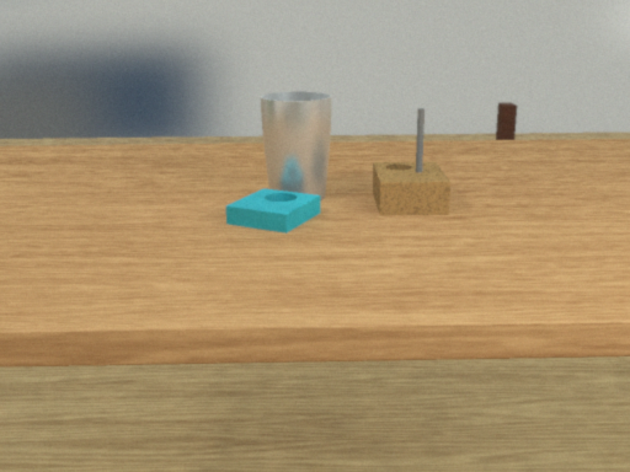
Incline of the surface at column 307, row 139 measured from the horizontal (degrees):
87 deg
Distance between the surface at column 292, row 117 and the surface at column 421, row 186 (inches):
6.0 inches
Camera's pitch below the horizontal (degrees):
18 deg
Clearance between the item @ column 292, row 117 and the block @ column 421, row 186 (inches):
2.0 inches
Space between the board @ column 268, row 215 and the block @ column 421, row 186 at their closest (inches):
2.4 inches
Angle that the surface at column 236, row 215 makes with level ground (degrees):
90 deg
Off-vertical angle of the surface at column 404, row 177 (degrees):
88 deg
